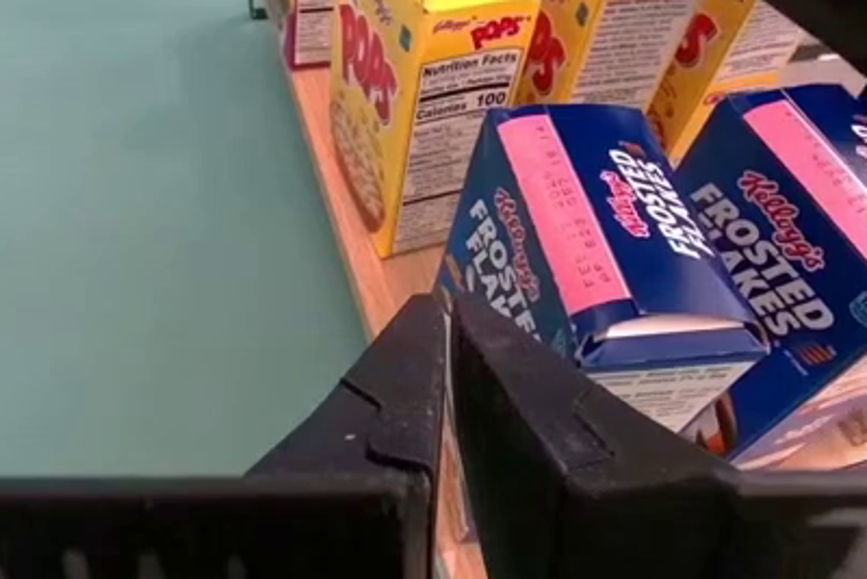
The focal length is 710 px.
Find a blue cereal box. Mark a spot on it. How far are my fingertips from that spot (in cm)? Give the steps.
Where the fingertips would meet: at (461, 333), depth ≈ 10.9 cm
Blue cereal box: at (581, 250), depth ≈ 14.2 cm
Forward = object depth − fingertip depth = 14.2 − 10.9 = 3.3 cm
Right of the fingertips ≈ 2.8 cm
Down from the fingertips ≈ -1.1 cm
Distance = √(forward² + right² + down²) = √(3.3² + 2.8² + (-1.1)²) = 4.5 cm
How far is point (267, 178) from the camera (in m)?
0.37
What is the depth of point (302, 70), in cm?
36.6
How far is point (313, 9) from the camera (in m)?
0.34
